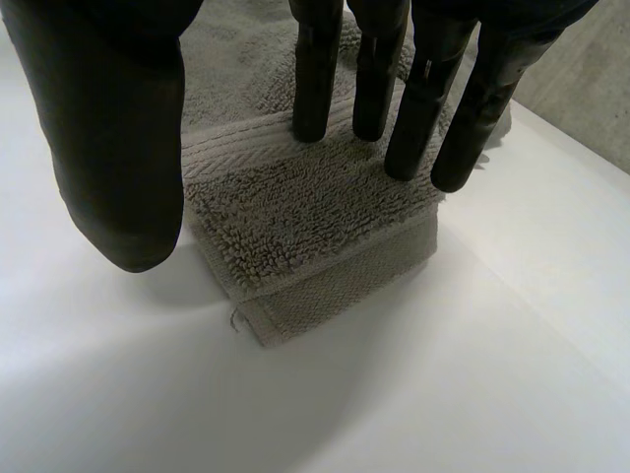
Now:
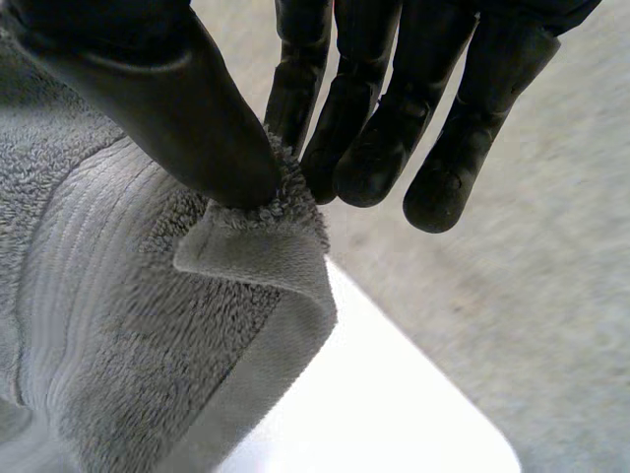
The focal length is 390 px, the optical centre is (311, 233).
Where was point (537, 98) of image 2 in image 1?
out of view
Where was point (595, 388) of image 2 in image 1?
out of view
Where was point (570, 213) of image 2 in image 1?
out of view
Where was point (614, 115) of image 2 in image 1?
out of view
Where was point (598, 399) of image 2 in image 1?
out of view
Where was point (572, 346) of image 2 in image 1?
out of view
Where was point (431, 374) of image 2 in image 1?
out of view
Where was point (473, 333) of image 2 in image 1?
out of view
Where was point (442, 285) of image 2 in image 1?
out of view
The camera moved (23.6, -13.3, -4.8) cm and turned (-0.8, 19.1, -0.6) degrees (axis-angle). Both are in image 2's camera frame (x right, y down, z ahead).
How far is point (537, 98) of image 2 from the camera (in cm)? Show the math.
In image 1: out of view, so can't triangulate
Estimated depth: about 53.7 cm
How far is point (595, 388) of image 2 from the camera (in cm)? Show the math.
In image 1: out of view, so can't triangulate
Estimated depth: about 57.0 cm
